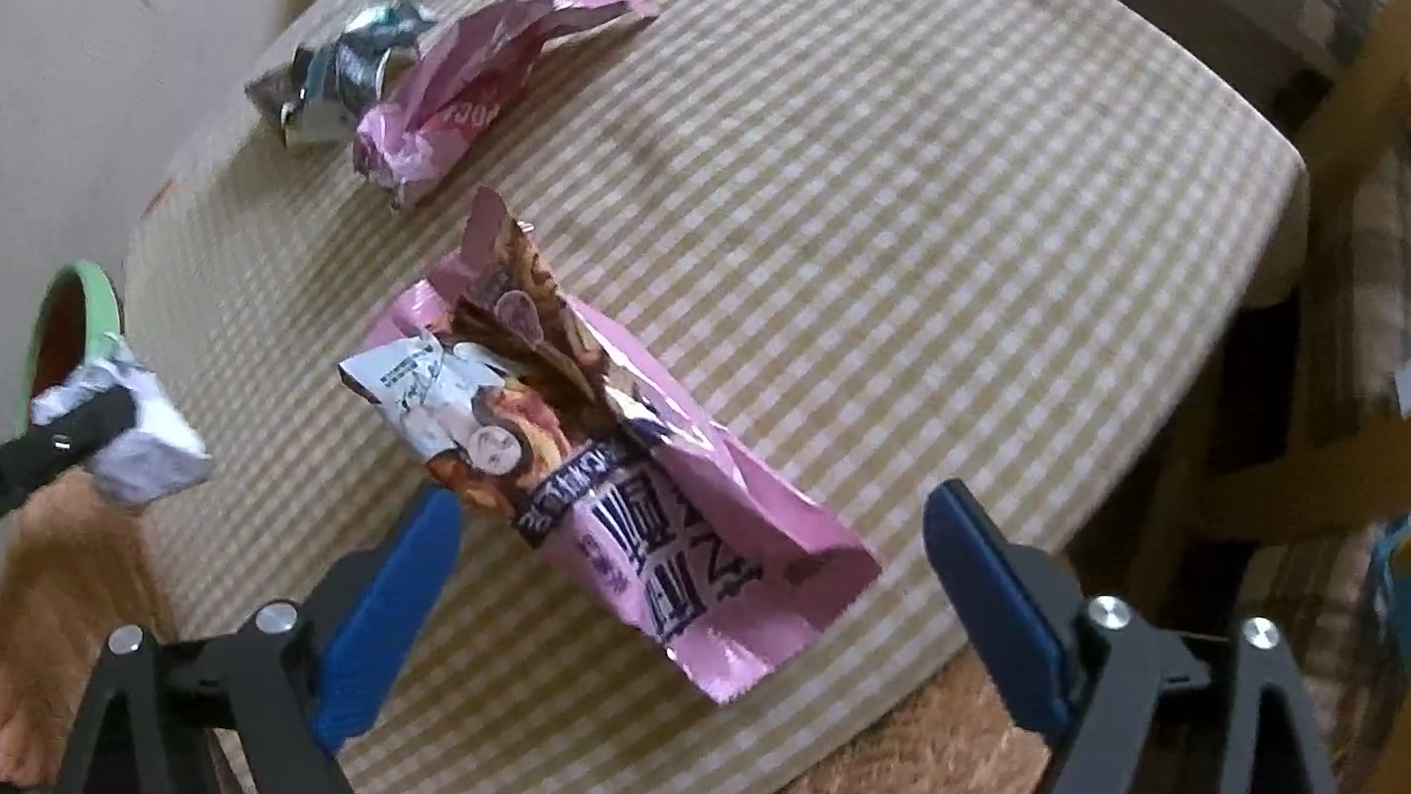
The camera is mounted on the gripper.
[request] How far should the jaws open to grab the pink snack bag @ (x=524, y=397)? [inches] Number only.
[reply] 2.1
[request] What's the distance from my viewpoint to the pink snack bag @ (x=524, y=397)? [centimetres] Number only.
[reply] 14.5
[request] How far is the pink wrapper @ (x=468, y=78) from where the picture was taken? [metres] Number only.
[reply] 0.224
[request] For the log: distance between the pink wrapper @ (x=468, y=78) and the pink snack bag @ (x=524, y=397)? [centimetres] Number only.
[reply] 15.0
